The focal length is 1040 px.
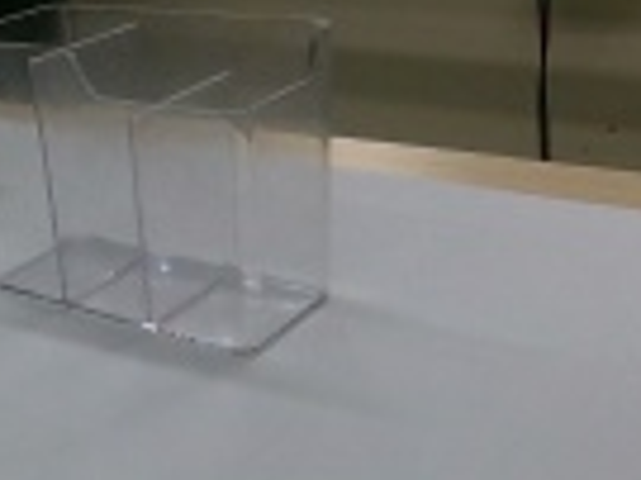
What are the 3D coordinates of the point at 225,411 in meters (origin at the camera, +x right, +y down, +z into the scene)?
(-0.030, 0.054, 0.322)

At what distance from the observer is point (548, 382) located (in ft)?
1.106

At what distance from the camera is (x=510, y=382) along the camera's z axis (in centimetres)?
33.7

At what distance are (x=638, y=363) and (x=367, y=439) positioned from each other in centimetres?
9.7

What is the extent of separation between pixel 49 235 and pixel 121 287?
1.38 inches

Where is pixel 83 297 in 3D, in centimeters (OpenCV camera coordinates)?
(-8.9, 2.1, 38.0)

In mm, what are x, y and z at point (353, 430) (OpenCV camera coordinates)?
(9, 57, 311)

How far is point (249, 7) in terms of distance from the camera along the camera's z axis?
1723 millimetres

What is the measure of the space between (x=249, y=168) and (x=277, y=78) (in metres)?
0.050

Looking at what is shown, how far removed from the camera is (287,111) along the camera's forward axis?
33.9cm

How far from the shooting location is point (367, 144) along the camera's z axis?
62.1 centimetres

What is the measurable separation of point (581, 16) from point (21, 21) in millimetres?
1259

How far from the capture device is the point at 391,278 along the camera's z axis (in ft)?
1.333

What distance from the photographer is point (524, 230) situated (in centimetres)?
44.8

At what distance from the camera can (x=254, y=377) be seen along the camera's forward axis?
340 millimetres

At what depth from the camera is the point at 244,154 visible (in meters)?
0.327

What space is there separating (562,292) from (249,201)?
12.9 cm
